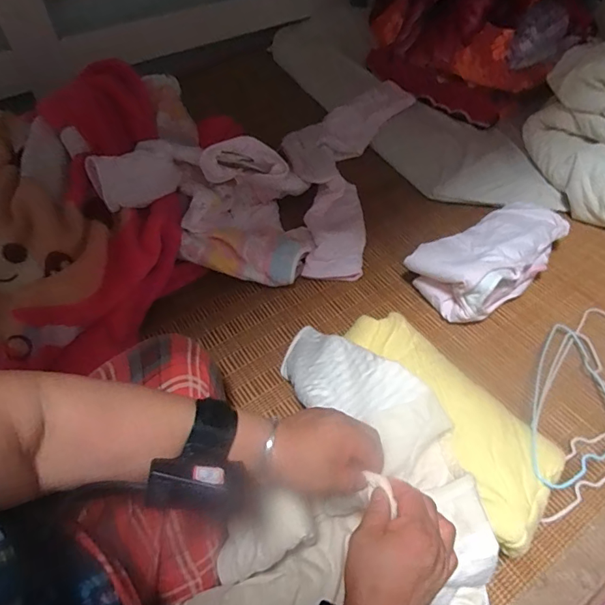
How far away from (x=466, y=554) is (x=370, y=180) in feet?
2.31

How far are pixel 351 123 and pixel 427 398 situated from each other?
714 millimetres

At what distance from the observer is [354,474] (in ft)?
1.26

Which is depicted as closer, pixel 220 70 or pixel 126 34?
pixel 126 34

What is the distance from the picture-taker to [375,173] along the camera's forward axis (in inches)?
36.34

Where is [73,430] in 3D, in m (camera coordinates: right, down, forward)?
(-0.163, 0.091, 0.316)

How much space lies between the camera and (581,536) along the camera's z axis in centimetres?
51.2

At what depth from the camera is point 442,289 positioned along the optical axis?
69.6 centimetres

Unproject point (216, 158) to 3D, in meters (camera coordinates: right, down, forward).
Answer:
(-0.140, -0.235, 0.723)

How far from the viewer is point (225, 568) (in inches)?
17.96

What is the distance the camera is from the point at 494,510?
0.45m

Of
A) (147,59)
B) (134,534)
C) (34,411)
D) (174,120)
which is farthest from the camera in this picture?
(147,59)

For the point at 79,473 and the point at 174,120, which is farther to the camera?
the point at 174,120

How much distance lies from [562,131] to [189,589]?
0.97m

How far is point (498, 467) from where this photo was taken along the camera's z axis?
1.531 ft

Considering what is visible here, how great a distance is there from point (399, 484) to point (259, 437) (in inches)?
5.27

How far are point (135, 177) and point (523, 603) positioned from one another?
29.92 inches

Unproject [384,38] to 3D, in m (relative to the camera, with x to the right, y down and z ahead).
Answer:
(0.195, -0.630, 1.058)

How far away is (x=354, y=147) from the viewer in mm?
936

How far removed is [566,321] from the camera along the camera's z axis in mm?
691

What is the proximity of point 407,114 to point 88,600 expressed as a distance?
1009 millimetres

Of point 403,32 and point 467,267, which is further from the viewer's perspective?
point 403,32

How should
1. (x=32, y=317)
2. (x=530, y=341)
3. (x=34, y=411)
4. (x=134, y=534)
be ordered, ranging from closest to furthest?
(x=34, y=411) → (x=134, y=534) → (x=32, y=317) → (x=530, y=341)
